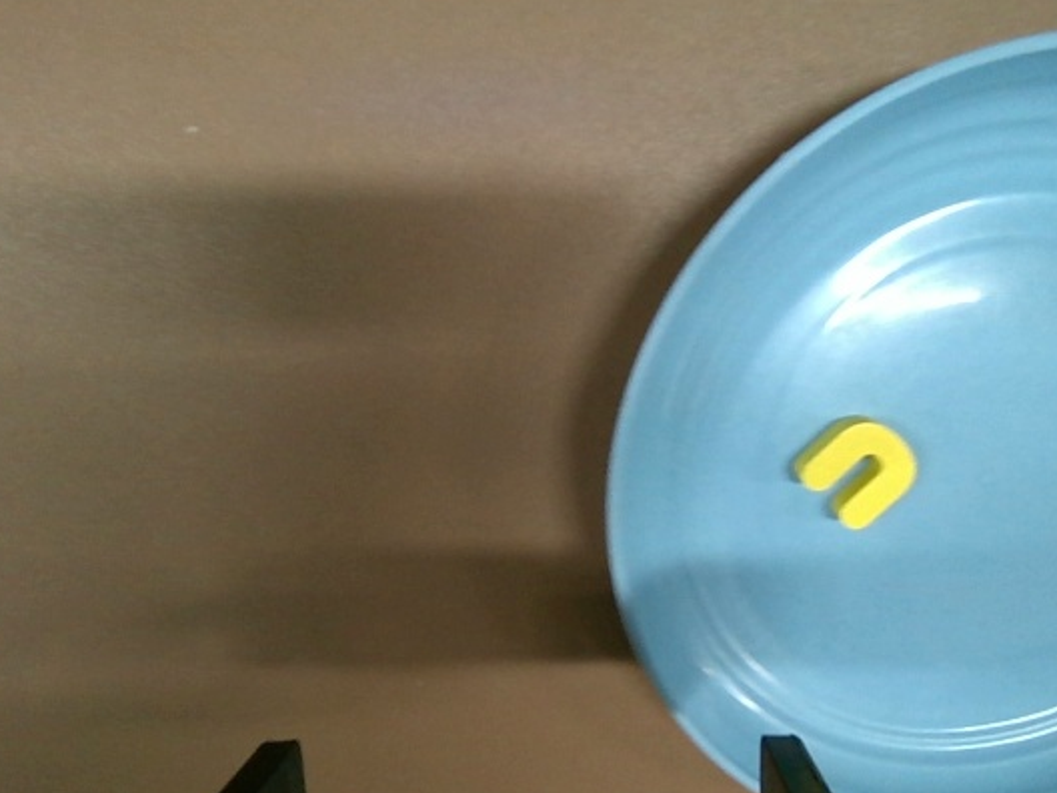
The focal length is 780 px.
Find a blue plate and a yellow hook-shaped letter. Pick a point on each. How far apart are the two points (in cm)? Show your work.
Blue plate: pixel (973, 267), depth ≈ 18.0 cm
Yellow hook-shaped letter: pixel (853, 441), depth ≈ 18.5 cm
Offset in the image plane ≈ 4.9 cm
Depth offset = 18.5 - 18.0 = 0.5 cm
Straight-line distance = √(offset in the image plane² + depth offset²) = √(4.9² + 0.5²) = 4.9 cm
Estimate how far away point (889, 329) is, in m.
0.184
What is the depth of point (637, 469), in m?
0.176
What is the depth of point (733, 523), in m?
0.197
